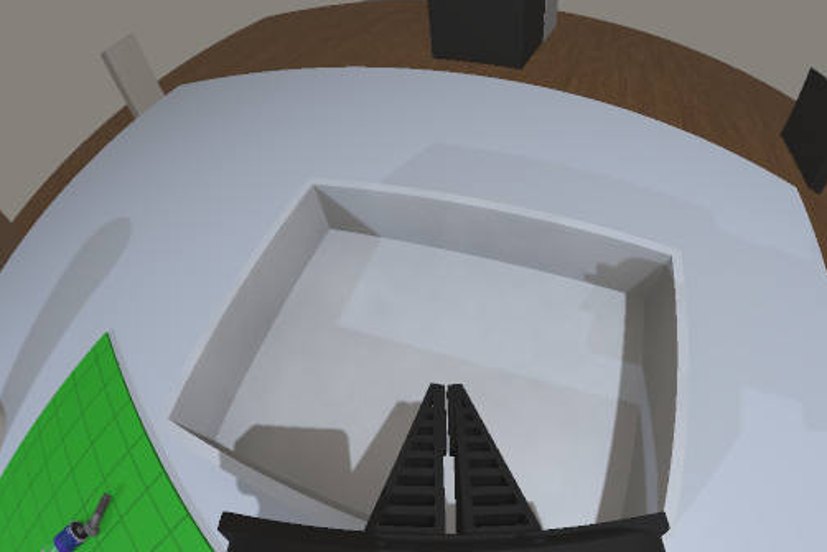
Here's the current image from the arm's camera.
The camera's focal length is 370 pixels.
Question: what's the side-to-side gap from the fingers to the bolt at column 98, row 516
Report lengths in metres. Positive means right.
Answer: -0.200

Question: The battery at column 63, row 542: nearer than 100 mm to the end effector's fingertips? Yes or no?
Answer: no

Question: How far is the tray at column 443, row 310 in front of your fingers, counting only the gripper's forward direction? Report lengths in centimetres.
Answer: 7.4

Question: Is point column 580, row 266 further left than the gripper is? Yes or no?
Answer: no

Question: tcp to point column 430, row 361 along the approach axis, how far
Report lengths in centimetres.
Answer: 4.7

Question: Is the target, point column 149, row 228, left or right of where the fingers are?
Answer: left

